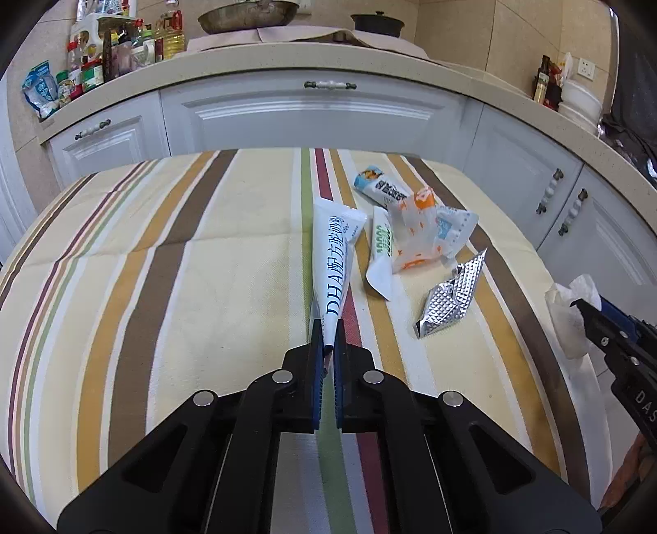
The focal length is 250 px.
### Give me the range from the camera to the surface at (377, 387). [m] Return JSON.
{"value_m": 0.073}

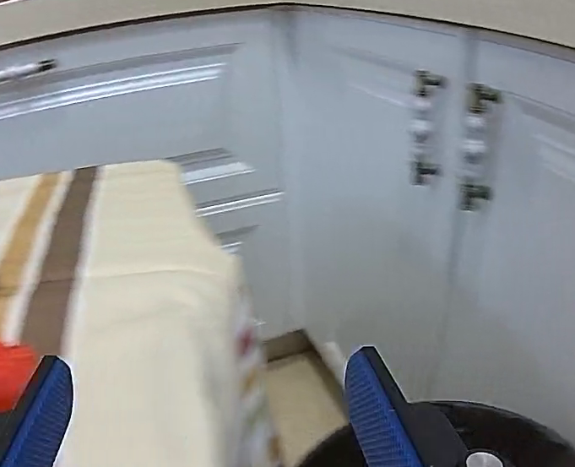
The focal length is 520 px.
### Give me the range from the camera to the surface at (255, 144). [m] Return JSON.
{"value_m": 0.827}

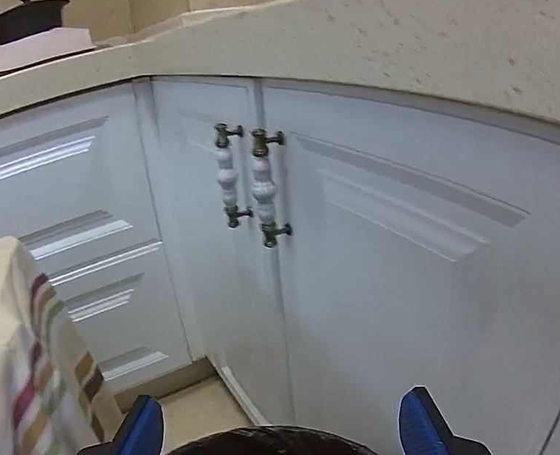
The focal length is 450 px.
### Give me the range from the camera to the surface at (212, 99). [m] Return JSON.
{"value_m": 0.512}

